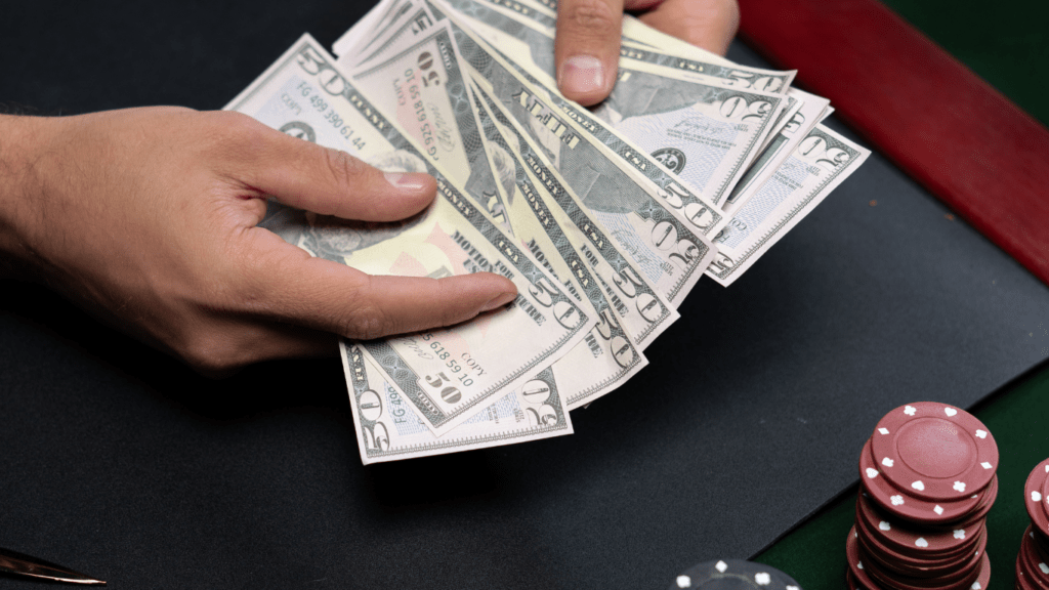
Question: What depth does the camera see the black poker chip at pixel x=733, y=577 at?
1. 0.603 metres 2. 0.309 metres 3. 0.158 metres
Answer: 2

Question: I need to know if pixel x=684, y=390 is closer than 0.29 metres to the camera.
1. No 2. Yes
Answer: 1

